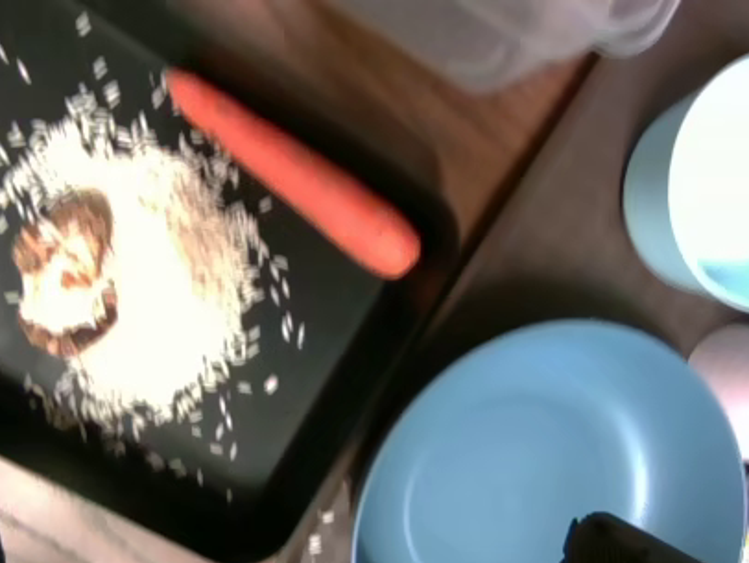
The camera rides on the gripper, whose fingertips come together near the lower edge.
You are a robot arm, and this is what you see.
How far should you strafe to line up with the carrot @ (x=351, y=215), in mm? Right: 28 mm.
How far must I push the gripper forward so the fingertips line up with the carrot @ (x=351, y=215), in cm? Approximately 19.0 cm.
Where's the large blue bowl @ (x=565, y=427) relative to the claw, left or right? Right.
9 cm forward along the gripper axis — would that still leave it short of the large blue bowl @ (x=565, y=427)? Yes.
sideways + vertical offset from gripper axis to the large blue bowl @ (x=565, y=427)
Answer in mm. Right: 150 mm, then down: 116 mm.
